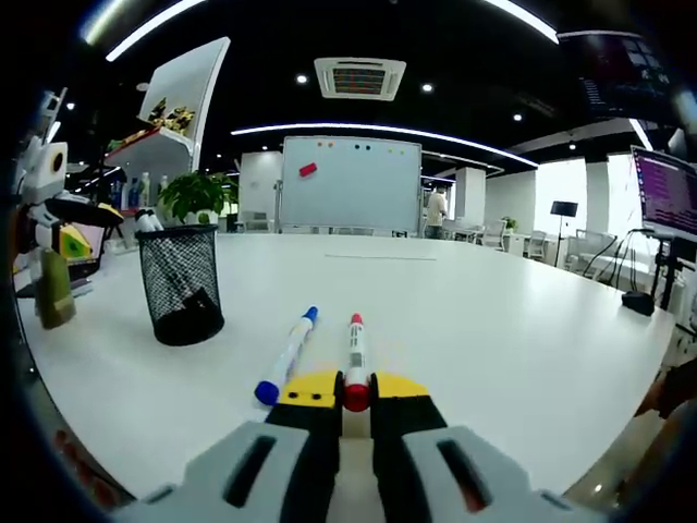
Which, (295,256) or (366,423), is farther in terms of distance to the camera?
(295,256)

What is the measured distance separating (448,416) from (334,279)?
292 millimetres

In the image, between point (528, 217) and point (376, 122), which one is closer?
point (376, 122)

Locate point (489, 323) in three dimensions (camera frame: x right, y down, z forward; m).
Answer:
(0.145, 0.068, 0.220)

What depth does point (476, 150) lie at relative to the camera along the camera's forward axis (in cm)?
488.9

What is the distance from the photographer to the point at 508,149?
4126 millimetres

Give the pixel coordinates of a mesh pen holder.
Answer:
(181, 283)

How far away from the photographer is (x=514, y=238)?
3.473m

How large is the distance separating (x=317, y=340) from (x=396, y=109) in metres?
4.443

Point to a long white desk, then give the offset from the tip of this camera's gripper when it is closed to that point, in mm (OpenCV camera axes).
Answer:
[512,327], offset (157, 17, 77)

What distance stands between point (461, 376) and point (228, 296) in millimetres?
280

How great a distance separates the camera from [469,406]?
0.108 meters

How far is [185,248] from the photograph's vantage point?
0.457ft

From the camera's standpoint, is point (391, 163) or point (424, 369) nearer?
point (424, 369)

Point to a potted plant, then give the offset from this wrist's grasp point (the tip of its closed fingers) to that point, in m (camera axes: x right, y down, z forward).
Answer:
(193, 197), offset (-0.660, -0.305, 0.572)

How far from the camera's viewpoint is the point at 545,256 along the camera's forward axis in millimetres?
3642

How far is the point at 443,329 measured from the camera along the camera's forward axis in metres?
0.212

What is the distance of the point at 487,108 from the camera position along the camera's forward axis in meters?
2.891

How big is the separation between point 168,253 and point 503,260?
0.756 m

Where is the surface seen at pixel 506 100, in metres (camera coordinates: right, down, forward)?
(2.405, -2.625, 2.454)

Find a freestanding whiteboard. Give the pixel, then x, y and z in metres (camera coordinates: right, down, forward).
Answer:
(350,183), at (-0.057, -0.479, 1.354)

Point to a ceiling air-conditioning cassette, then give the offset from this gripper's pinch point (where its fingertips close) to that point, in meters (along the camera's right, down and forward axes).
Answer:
[361, 77], offset (0.007, -2.121, 1.843)
